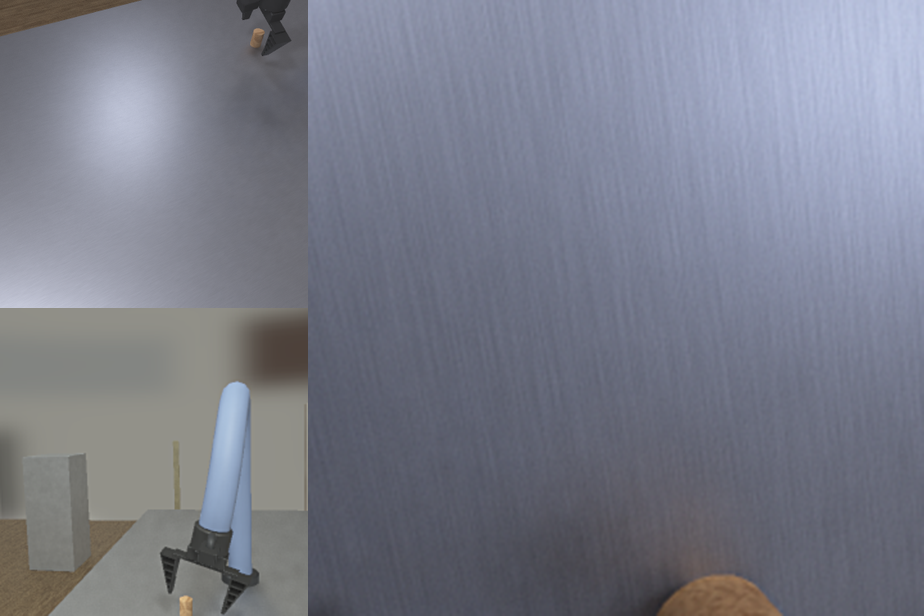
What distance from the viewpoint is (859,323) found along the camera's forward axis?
0.179m

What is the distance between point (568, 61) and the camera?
0.502 ft

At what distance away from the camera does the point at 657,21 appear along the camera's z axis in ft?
0.511

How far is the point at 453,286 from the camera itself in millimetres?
156

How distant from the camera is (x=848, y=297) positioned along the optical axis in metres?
0.177
